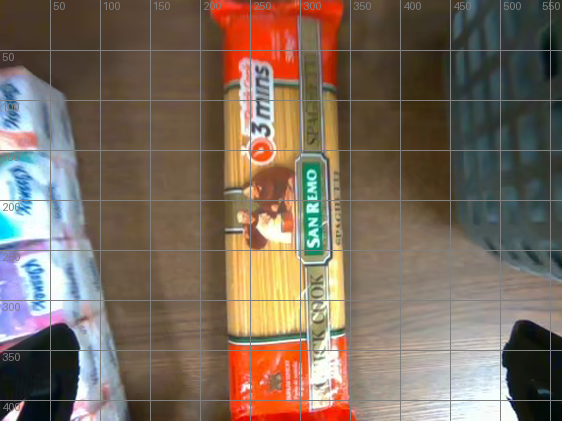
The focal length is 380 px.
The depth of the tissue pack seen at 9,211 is 0.222 m.
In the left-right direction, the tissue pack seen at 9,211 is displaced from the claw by 0.179 m left.
